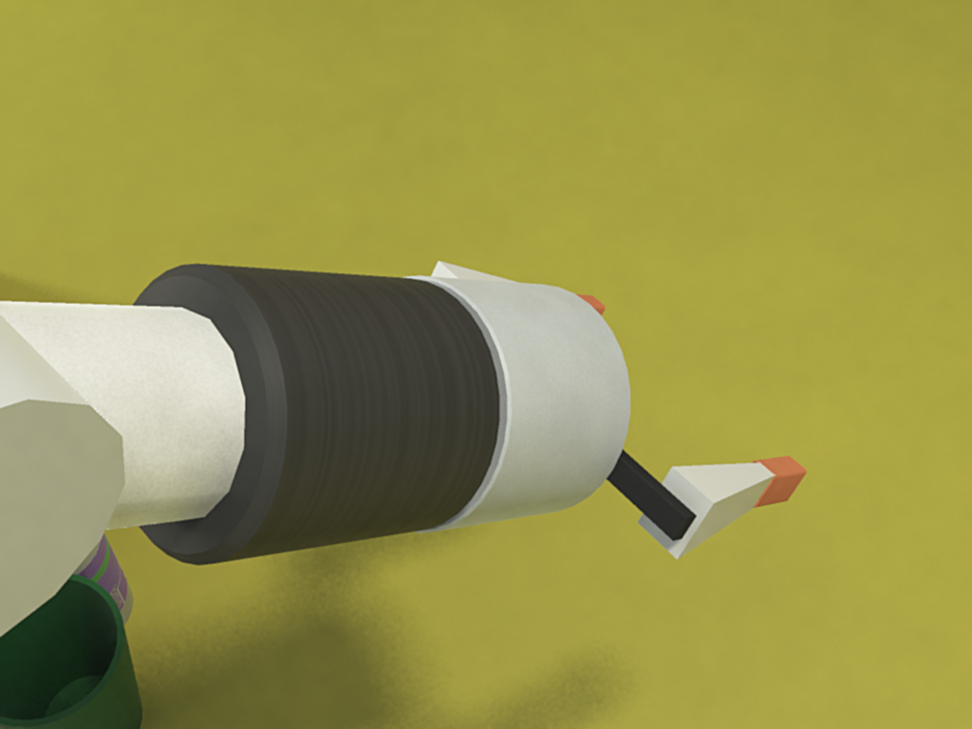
1. Does the spot at pixel 270,35 or the spot at pixel 293,283 sit farther from the camera? Use a full sentence.
When the spot at pixel 270,35 and the spot at pixel 293,283 are compared by camera distance, the farther is the spot at pixel 270,35.
2. Find the real distance, not the image one, between the spot at pixel 293,283 and the spot at pixel 757,485. Use m. No need to be exact. Use a full sentence.
The 3D distance between the spot at pixel 293,283 and the spot at pixel 757,485 comes to 0.18 metres.
3. How far are the spot at pixel 107,723 and the spot at pixel 525,502 from each other, in m? No need to be exact. Use a full sentence.
The 3D distance between the spot at pixel 107,723 and the spot at pixel 525,502 comes to 0.31 metres.
4. Pick the farther one: the spot at pixel 107,723 or the spot at pixel 525,502. Use a full sentence.
Between the spot at pixel 107,723 and the spot at pixel 525,502, the object deeper in the scene is the spot at pixel 107,723.
5. Which is the more distant of the spot at pixel 757,485 and the spot at pixel 461,352? Use a full sentence.
Checking the spot at pixel 757,485 against the spot at pixel 461,352, the farther from the camera turns out to be the spot at pixel 757,485.
6. What's the depth to the spot at pixel 49,712, in m? No need to be exact. Use a full sentence.
The camera's distance to the spot at pixel 49,712 comes out to 0.61 metres.
7. If I drew a straight line from the spot at pixel 270,35 to the spot at pixel 49,712, how long would it be, in m? No need to be exact. Use a full sentence.
Measured point to point, the spot at pixel 270,35 and the spot at pixel 49,712 are 0.54 metres apart.
